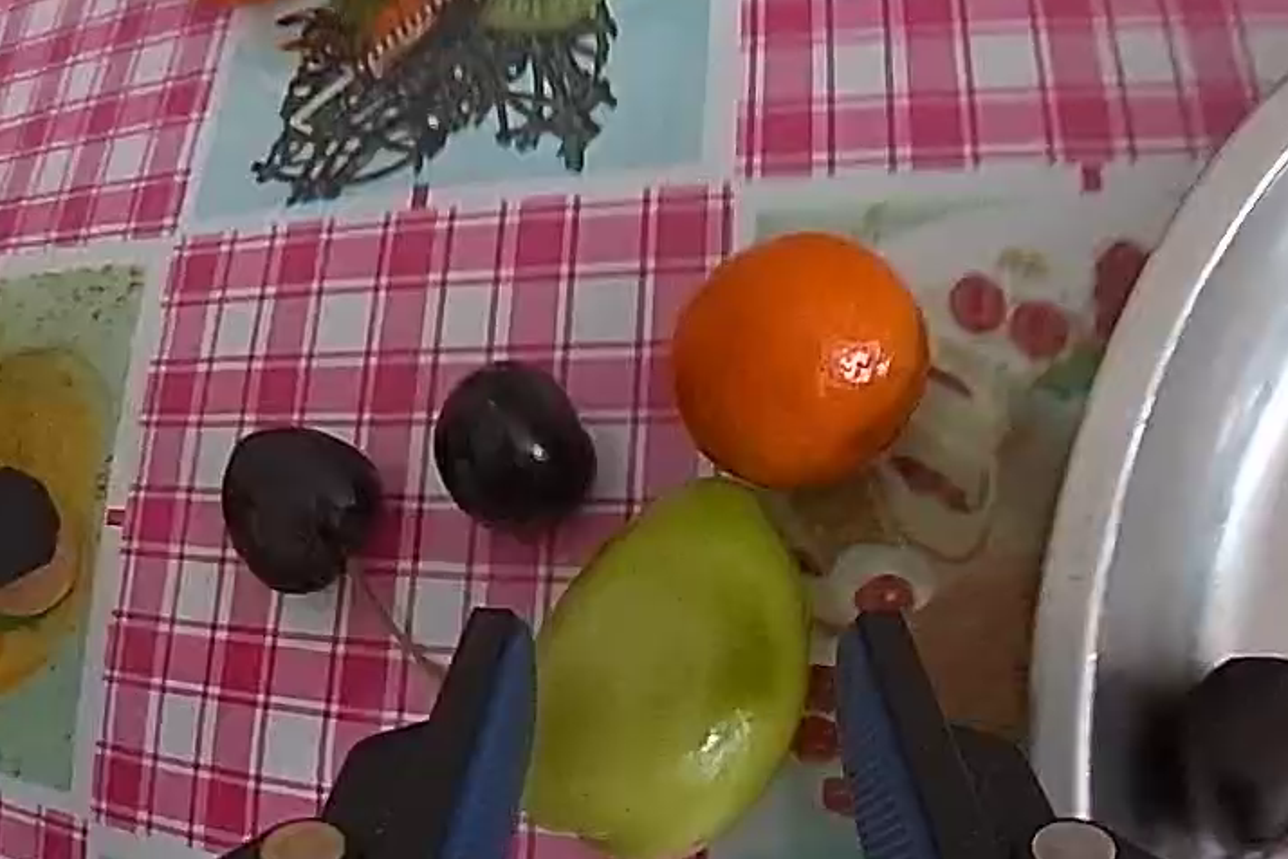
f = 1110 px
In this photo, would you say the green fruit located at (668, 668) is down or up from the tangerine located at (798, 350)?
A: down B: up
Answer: A
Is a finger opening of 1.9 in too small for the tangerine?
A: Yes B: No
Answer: B
